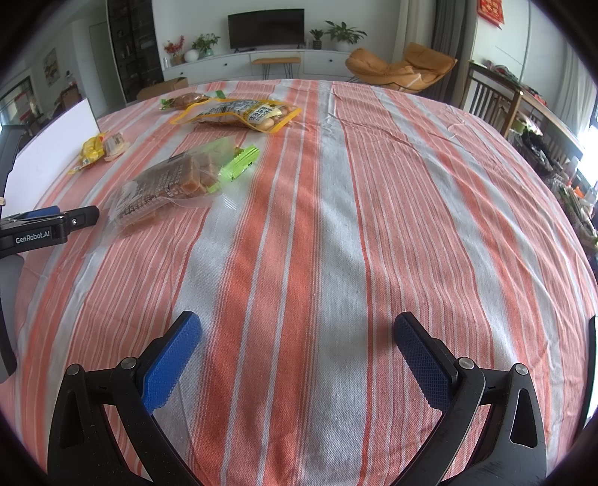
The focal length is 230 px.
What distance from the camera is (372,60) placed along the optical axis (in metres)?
1.34

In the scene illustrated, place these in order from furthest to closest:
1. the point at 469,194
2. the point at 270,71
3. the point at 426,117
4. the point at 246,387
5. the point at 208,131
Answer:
1. the point at 270,71
2. the point at 426,117
3. the point at 208,131
4. the point at 469,194
5. the point at 246,387

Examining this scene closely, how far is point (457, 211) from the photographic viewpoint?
0.16 metres

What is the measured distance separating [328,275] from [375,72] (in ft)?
5.68

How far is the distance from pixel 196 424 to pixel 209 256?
99 millimetres

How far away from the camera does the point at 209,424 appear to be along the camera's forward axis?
8.0cm

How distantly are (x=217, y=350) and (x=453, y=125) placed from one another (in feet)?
1.49

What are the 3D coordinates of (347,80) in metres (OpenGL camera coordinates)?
(0.543, 1.801, -1.963)

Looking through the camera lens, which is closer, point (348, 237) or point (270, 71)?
point (348, 237)

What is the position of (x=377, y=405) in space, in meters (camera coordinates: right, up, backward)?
(0.038, -0.074, -0.086)

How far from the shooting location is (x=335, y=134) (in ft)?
0.76

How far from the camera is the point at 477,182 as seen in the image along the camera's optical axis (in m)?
0.19

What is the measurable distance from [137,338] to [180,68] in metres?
3.15

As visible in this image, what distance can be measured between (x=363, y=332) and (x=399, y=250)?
6.1 cm

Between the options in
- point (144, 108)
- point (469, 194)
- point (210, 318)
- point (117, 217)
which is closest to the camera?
point (210, 318)

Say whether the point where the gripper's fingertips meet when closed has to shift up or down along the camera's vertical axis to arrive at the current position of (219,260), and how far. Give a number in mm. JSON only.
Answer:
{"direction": "up", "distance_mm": 29}

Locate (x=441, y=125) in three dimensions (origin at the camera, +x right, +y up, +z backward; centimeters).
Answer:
(23.7, 20.0, -28.5)

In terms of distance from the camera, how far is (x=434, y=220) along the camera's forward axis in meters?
0.16

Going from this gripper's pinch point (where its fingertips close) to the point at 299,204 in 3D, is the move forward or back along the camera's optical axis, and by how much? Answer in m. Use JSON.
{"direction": "forward", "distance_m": 0.035}

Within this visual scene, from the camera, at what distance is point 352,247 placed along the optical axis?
5.53 inches

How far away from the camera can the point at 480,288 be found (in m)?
0.12

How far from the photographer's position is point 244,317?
0.377 ft

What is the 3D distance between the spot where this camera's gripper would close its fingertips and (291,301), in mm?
13

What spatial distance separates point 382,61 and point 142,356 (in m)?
2.20

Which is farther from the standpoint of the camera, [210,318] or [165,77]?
[165,77]

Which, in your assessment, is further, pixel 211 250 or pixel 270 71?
pixel 270 71

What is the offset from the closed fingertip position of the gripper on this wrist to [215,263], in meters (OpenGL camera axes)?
(-0.051, 0.028, -0.006)
